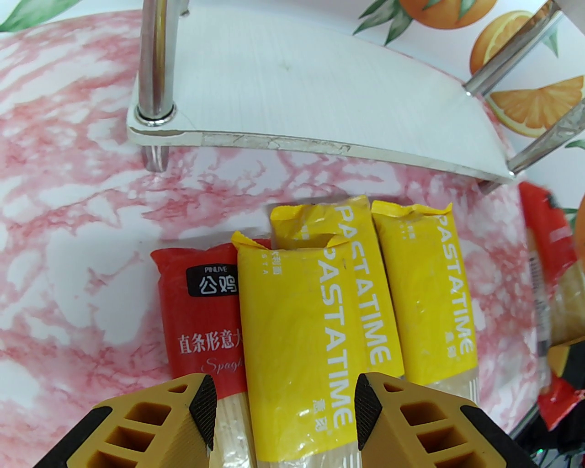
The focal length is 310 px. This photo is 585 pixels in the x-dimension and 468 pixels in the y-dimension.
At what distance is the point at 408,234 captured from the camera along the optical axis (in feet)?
0.802

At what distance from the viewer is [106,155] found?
0.756ft

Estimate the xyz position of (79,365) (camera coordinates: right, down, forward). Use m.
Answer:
(-0.145, 0.092, 0.165)

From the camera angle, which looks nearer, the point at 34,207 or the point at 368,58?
the point at 34,207

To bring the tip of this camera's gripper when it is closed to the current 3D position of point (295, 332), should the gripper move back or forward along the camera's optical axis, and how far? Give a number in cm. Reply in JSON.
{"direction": "forward", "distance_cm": 9.2}

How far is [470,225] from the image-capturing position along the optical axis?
35.9 cm

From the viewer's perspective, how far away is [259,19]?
10.85 inches

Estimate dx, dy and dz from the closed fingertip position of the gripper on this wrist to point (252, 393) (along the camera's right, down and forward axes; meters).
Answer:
(-0.014, 0.049, 0.075)

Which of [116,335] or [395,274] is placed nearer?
[116,335]

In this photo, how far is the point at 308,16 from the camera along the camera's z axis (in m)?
0.434

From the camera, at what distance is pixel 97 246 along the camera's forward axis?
202 mm

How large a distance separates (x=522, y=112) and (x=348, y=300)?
74.5cm

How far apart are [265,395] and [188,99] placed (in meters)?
0.205

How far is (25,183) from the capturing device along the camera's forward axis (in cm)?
19.3

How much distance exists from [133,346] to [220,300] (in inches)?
2.97

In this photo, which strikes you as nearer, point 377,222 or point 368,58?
point 377,222

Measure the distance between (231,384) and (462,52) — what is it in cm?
77.8

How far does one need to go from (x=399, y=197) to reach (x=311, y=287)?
0.605 feet

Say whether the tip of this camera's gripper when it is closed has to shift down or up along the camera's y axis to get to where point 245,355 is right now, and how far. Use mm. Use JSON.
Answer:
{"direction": "down", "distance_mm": 27}

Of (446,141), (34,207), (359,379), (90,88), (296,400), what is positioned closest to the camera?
(359,379)

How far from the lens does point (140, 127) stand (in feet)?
0.588

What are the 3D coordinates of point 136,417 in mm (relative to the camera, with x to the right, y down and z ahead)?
(-39, 48, 63)

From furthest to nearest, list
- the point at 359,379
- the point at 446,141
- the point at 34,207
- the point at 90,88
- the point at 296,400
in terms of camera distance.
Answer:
the point at 446,141
the point at 90,88
the point at 34,207
the point at 296,400
the point at 359,379

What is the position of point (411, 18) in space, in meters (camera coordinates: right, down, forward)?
(0.251, -0.429, 0.443)

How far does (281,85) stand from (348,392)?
0.241 meters

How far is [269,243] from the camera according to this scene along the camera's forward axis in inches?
9.45

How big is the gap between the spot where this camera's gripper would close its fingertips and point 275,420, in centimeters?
9.3
